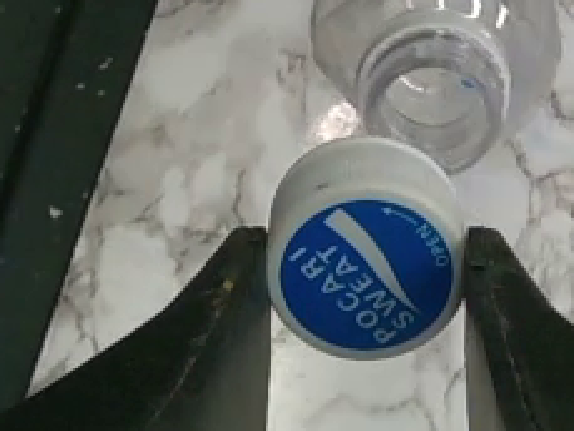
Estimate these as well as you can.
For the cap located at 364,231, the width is 1.0 inches.
